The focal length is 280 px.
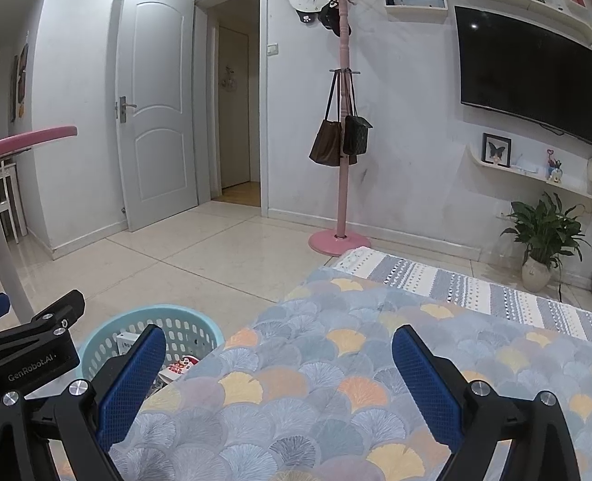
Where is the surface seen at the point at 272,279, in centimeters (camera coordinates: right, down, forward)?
(-10.4, 17.7, 126.7)

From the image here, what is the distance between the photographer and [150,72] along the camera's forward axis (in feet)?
5.37

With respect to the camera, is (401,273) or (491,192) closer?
(401,273)

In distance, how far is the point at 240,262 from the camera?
141.8 cm

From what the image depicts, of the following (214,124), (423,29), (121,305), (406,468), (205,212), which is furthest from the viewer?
(214,124)

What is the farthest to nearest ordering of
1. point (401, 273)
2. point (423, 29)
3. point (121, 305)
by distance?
point (423, 29) > point (121, 305) > point (401, 273)

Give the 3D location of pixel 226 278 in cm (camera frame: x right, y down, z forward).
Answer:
(-31.9, 17.4, 126.8)

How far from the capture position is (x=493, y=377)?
25.8cm

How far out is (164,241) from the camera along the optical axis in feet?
5.45

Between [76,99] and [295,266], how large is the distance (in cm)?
179.6

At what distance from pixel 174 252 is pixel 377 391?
4.830 feet

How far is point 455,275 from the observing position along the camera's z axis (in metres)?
0.52

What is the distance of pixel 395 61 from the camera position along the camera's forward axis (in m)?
1.34

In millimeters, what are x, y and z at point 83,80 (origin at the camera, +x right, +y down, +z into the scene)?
(-1400, -1107, 1252)

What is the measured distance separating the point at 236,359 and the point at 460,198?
1.58 meters

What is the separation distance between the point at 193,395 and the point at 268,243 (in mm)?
1417

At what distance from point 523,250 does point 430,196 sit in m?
0.70

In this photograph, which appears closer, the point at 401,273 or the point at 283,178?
the point at 401,273

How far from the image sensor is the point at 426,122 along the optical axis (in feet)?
4.55

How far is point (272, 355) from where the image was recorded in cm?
31.6

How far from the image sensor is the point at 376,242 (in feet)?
5.55

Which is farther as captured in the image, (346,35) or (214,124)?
(214,124)

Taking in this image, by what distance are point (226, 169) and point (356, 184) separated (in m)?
1.83
